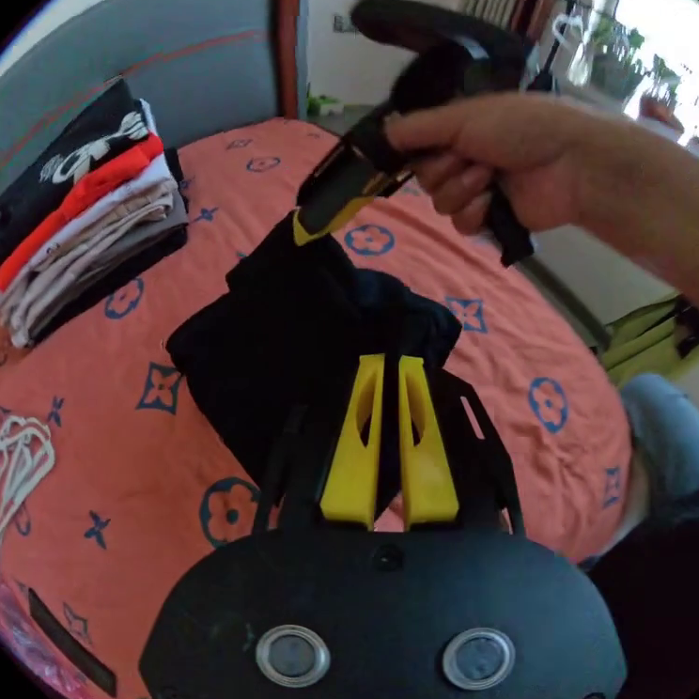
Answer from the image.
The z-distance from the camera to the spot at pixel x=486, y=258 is 38 centimetres.
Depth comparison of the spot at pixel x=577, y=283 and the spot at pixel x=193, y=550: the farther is the spot at pixel x=577, y=283.
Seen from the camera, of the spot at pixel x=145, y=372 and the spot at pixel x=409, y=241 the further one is the spot at pixel x=409, y=241.
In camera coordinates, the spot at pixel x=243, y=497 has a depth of 22 centimetres.
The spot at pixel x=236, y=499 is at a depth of 22 centimetres.
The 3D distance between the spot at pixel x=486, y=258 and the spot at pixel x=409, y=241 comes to 13 centimetres.
